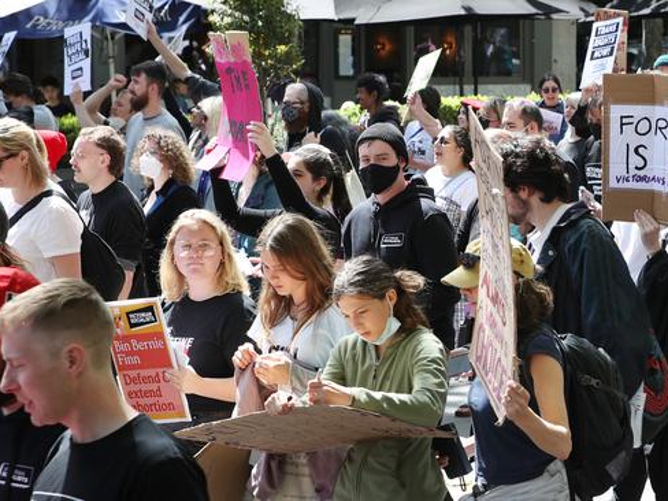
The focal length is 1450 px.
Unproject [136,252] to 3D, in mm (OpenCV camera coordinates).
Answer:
(-1058, 11, 7774)

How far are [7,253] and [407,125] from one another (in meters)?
8.22

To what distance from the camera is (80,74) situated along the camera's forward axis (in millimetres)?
13245

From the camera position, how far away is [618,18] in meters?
11.9

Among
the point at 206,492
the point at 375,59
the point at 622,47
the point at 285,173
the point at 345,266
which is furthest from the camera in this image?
the point at 375,59

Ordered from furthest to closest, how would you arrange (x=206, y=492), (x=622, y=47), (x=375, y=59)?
(x=375, y=59), (x=622, y=47), (x=206, y=492)

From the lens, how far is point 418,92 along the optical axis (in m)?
11.5

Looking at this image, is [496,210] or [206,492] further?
[496,210]

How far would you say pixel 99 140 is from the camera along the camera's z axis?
785cm

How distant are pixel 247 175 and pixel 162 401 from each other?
3287mm

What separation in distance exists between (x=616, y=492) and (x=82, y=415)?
3.58m

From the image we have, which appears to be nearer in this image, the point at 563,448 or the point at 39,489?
the point at 39,489

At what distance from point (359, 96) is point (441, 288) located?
18.7 feet

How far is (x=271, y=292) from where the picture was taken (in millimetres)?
5434

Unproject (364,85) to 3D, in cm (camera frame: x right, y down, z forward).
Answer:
(26, -137, 1204)

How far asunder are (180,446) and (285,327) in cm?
210

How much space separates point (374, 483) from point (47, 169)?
2712mm

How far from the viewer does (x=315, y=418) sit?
446cm

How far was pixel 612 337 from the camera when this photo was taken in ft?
16.8

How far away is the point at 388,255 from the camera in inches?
271

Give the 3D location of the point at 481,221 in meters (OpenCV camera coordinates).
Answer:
(0.46, -0.09, 4.48)

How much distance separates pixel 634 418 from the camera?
5.18 metres

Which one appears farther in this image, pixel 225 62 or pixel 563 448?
pixel 225 62
